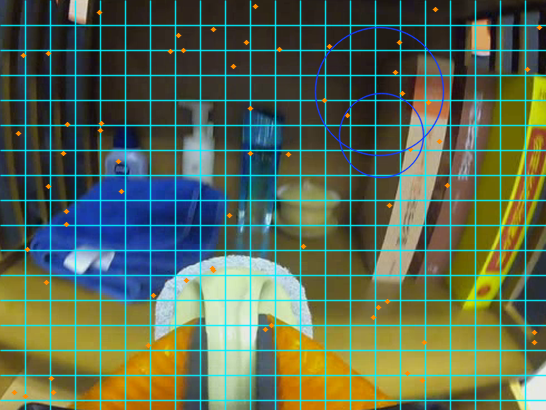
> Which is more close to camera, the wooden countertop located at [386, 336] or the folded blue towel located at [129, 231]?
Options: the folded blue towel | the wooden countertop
the wooden countertop
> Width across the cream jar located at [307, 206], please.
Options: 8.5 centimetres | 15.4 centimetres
8.5 centimetres
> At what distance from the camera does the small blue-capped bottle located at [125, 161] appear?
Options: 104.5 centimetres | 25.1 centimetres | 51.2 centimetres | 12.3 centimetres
51.2 centimetres
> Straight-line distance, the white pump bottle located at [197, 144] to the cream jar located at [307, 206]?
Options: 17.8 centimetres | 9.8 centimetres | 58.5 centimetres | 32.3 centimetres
17.8 centimetres
